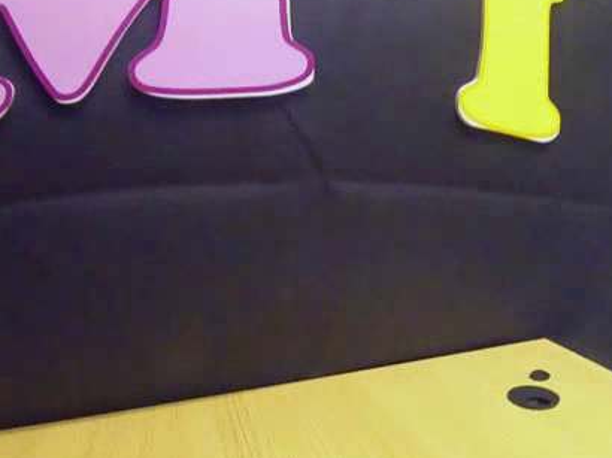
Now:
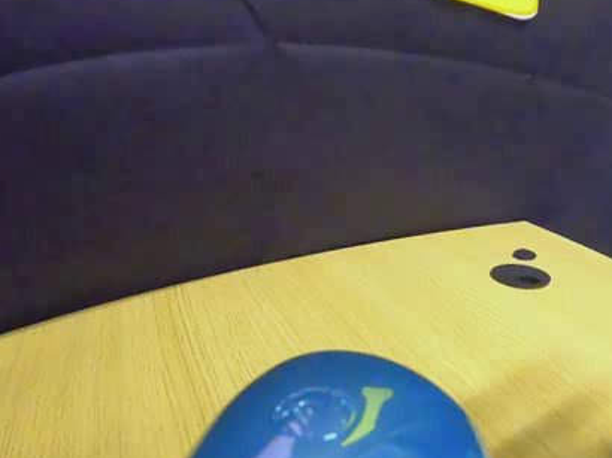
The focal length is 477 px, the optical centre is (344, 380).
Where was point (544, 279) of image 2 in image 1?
[554, 400]
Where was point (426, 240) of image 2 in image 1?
[452, 357]
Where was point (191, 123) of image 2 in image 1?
[255, 253]
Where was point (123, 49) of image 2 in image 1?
[198, 181]
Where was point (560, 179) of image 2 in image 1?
[576, 295]
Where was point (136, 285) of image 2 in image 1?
[198, 388]
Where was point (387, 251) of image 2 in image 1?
[418, 368]
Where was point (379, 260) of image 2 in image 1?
[411, 377]
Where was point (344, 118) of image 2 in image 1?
[385, 252]
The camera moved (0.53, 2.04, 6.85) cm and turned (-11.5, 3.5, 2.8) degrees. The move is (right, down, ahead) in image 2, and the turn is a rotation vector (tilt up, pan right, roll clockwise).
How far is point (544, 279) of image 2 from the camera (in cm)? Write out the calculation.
Same point in image 1: (554, 400)
Lens distortion: too large to triangulate
Depth by eye ≈ 39.9 cm
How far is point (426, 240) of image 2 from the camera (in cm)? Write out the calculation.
Same point in image 1: (452, 357)
Lens distortion: too large to triangulate
Depth by eye ≈ 48.4 cm
